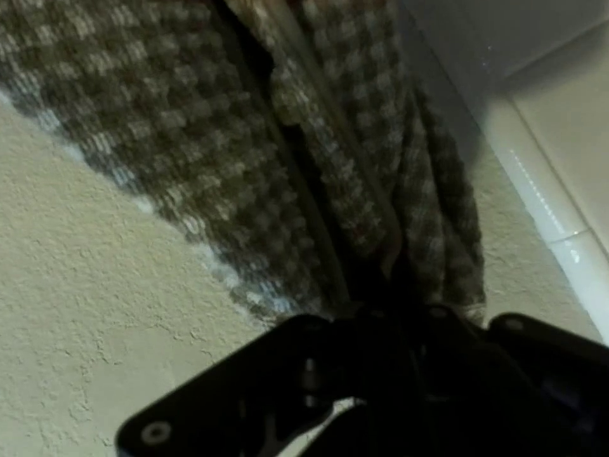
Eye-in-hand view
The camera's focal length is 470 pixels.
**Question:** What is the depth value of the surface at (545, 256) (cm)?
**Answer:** Approximately 26.2 cm

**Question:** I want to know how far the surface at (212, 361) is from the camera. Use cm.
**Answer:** Approximately 28.0 cm

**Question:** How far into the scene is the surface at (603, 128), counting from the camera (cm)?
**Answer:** Approximately 24.5 cm

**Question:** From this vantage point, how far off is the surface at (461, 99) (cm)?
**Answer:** Approximately 26.8 cm

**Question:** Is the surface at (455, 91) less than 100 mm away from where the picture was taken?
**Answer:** No

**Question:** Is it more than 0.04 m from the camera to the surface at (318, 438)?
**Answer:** Yes

